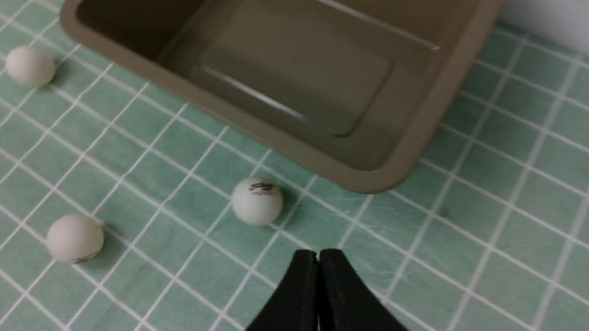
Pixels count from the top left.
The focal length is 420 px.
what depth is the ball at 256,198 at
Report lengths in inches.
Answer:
Approximately 10.1 inches
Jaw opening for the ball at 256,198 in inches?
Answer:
Approximately 1.3 inches
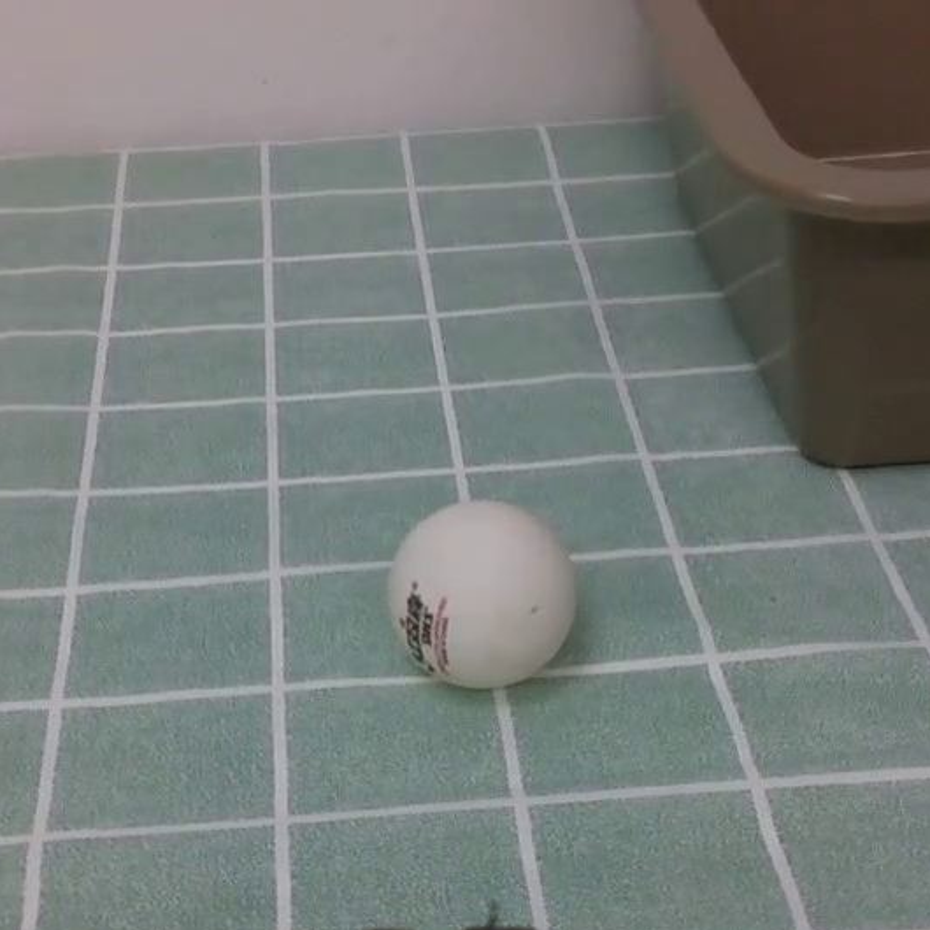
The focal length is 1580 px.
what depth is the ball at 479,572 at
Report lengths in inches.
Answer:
Approximately 12.4 inches
